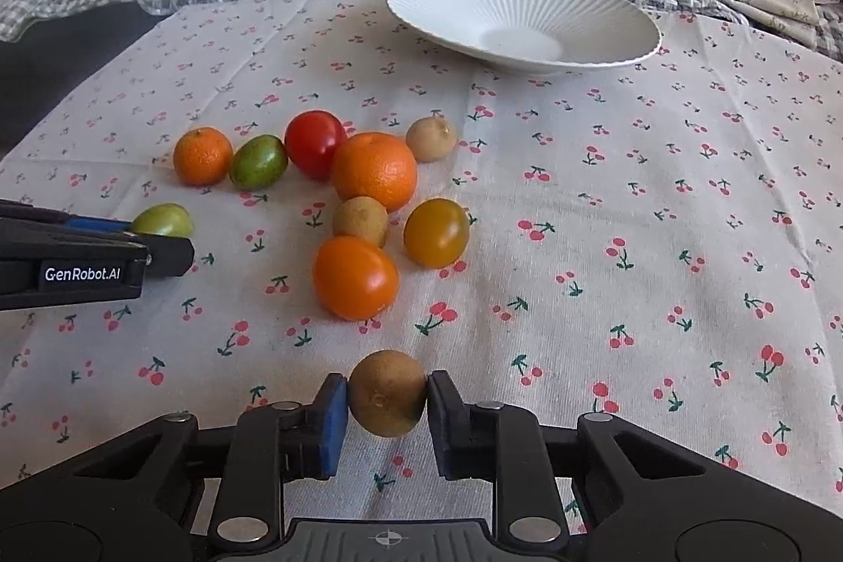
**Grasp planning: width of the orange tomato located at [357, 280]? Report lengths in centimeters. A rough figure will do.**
4 cm

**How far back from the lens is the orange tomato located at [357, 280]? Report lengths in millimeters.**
202 mm

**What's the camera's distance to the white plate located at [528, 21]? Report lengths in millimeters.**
392 mm

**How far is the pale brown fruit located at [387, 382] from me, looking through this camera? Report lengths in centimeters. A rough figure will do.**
13 cm

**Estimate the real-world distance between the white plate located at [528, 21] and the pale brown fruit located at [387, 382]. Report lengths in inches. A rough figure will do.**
15 in

